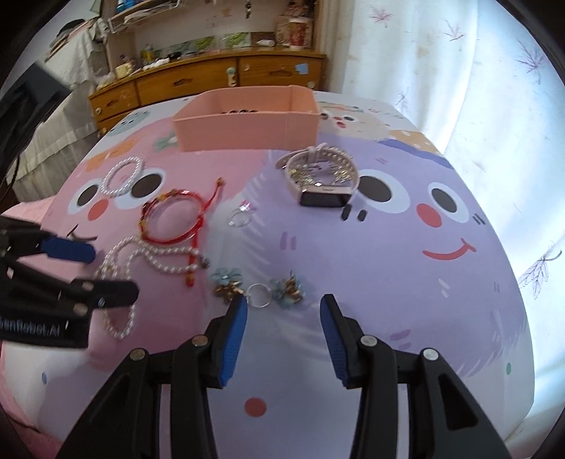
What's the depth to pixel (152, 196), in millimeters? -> 191 mm.
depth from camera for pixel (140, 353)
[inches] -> About 2.5 in from the camera.
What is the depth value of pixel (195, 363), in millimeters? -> It's roughly 62 mm from the lens.
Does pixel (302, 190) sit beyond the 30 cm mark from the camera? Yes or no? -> no
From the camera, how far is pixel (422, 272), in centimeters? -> It's roughly 15.1 cm from the lens.
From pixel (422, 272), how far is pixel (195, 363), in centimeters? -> roughly 17.1 cm
